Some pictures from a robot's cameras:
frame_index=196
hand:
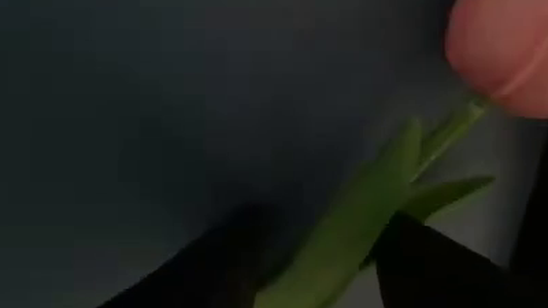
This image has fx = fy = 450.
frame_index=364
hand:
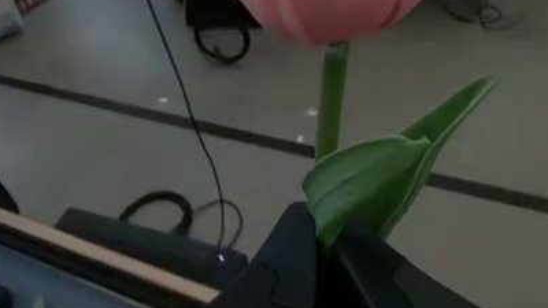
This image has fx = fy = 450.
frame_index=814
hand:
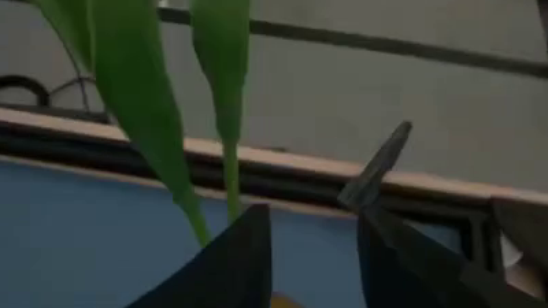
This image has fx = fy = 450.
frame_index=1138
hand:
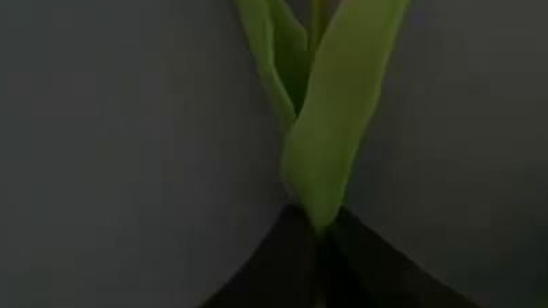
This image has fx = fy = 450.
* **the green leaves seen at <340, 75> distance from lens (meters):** 0.096
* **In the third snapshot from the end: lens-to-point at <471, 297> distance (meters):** 1.350
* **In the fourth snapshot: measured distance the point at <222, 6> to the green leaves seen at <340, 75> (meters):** 0.045
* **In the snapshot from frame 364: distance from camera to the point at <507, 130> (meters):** 1.850
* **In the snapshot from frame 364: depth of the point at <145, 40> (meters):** 2.601
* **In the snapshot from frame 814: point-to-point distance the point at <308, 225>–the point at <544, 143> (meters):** 1.412
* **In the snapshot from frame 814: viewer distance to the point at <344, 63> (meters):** 1.584
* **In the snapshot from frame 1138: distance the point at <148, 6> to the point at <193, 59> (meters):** 0.020
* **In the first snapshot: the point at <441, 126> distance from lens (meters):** 0.107
